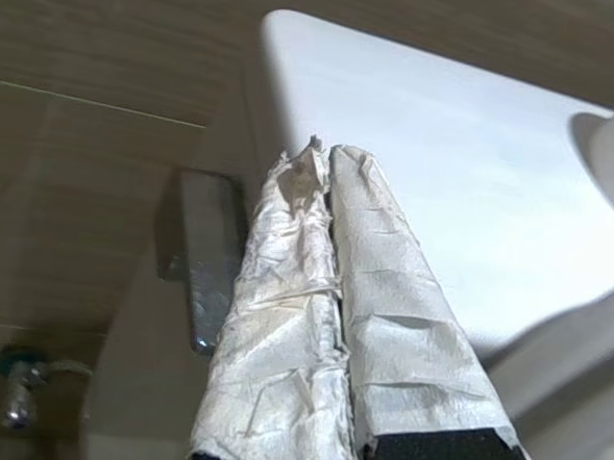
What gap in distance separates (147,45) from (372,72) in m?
0.182

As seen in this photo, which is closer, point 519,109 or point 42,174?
point 519,109

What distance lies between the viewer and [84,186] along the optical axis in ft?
1.710

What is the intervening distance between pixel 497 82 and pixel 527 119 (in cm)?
3.1

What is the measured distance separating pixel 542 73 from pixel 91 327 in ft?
1.600

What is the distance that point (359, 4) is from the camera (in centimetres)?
44.8

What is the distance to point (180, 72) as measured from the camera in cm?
45.6

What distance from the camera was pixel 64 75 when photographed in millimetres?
438

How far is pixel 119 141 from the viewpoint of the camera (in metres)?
0.492

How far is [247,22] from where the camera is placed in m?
0.437

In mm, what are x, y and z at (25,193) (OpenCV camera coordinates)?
(-223, -29, 516)

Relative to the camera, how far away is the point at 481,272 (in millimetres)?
260

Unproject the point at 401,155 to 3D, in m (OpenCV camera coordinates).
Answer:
(0.039, -0.031, 0.286)

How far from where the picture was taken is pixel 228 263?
25.2cm

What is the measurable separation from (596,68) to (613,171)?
23.3 cm

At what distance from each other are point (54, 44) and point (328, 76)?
0.216 metres

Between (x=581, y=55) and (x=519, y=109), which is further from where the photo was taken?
(x=581, y=55)

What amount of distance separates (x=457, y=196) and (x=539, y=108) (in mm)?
134

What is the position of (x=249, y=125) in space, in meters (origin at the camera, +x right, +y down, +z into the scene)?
(-0.026, -0.045, 0.292)

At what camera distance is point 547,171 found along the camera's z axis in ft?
1.122
